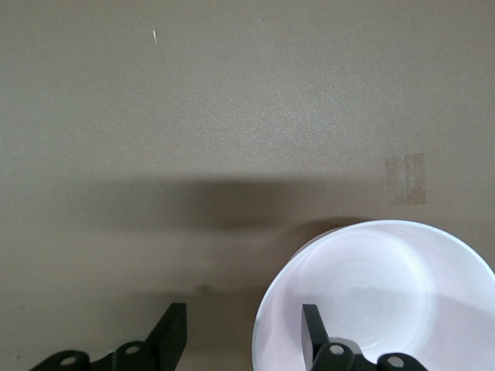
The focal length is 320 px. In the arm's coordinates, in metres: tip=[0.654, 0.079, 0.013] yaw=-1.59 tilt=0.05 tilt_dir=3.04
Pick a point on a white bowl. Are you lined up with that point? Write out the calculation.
White bowl: at (395, 285)
Spot straight below the gripper: (246, 300)
Gap right in the picture ≈ 0.086 m
Gap up in the picture ≈ 0.009 m
Picture right, in the arm's axes = (cos(yaw), sin(yaw)) = (cos(-1.59), sin(-1.59)) = (-0.019, -1.000)
Picture up, in the arm's axes = (-sin(yaw), cos(yaw)) = (1.000, -0.019)
Move = gap right × picture right + gap up × picture up = 0.086 × (-0.019, -1.000) + 0.009 × (1.000, -0.019) = (0.007, -0.086) m
Target = tip + move = (0.654, 0.079) + (0.007, -0.086) = (0.661, -0.007) m
Distance to move = √(0.007² + (-0.086)²) = 0.086 m
Lined up (within 0.02 m)? 0.086 ≥ 0.02, so no
